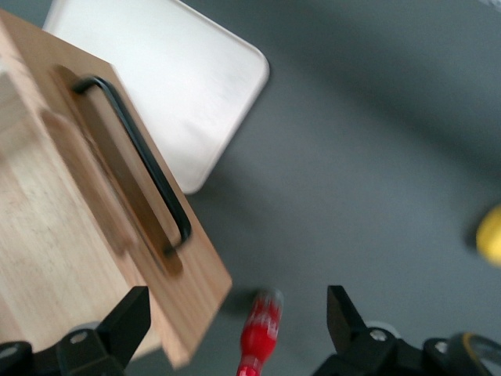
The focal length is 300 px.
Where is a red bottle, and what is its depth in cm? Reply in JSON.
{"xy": [258, 340], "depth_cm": 40.2}
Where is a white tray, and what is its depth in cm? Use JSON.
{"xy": [192, 77], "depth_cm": 50.4}
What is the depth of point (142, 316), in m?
0.13
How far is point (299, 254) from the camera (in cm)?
51.7
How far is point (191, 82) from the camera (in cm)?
50.6
